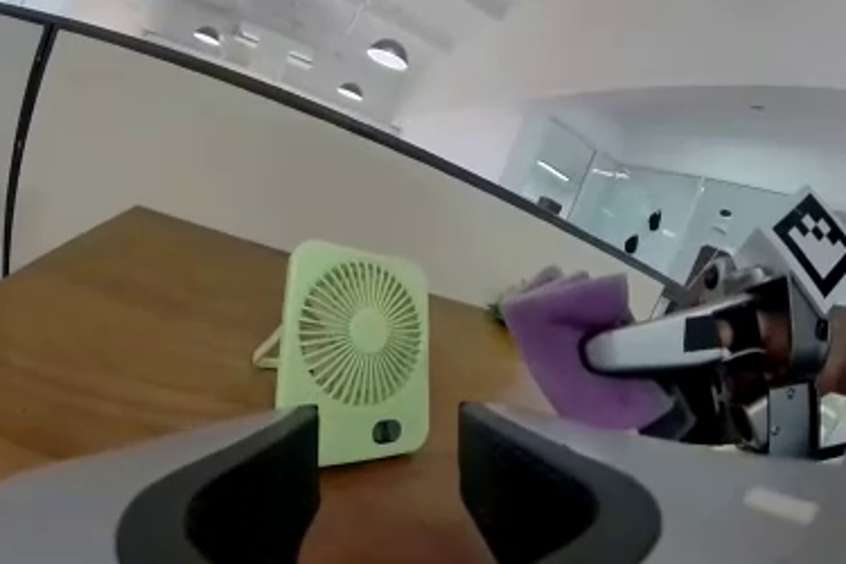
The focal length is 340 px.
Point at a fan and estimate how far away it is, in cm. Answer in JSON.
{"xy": [357, 355], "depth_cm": 24.8}
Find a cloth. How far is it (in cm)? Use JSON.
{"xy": [571, 346], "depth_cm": 18.2}
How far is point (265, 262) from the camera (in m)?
0.532
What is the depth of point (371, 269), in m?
0.279
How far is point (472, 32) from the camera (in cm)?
442.0
